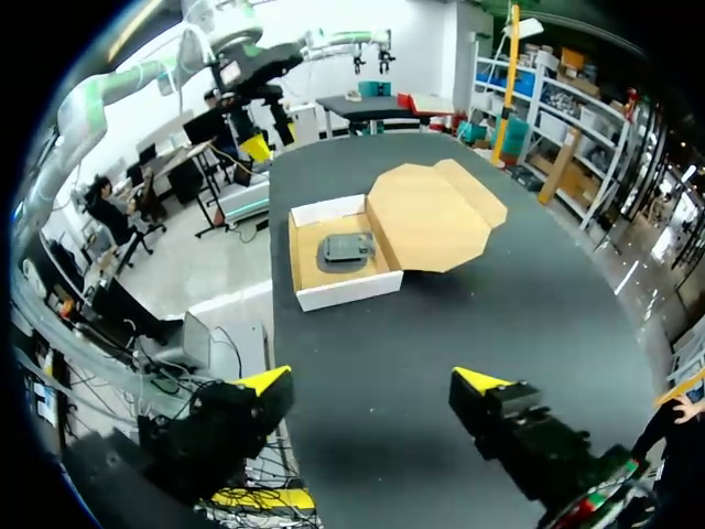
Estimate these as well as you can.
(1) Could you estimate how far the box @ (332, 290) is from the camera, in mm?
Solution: 296 millimetres
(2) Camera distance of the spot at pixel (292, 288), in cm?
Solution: 34.6 centimetres
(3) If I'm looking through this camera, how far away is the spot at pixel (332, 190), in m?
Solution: 0.513 metres
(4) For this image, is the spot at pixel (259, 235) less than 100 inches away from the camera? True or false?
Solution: true
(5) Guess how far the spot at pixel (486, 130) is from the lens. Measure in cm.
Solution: 222.6 centimetres
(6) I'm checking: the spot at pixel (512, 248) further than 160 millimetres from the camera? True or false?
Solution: true
